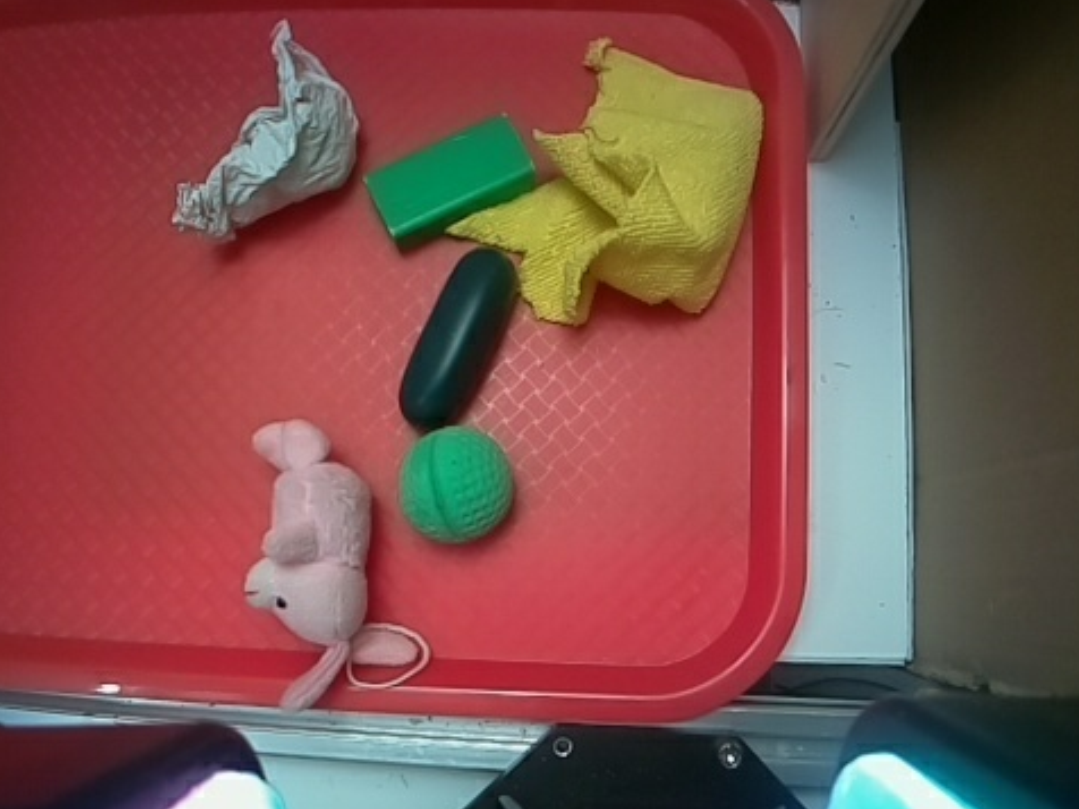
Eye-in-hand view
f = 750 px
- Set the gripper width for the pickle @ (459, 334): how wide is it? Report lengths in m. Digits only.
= 0.029
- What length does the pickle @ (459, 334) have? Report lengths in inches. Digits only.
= 2.9
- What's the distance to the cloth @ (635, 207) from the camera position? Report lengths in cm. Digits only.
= 24.4
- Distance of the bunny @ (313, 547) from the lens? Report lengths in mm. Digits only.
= 256
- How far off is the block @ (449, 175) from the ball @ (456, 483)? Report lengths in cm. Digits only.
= 12.4
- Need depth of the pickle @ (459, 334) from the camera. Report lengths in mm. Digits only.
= 278
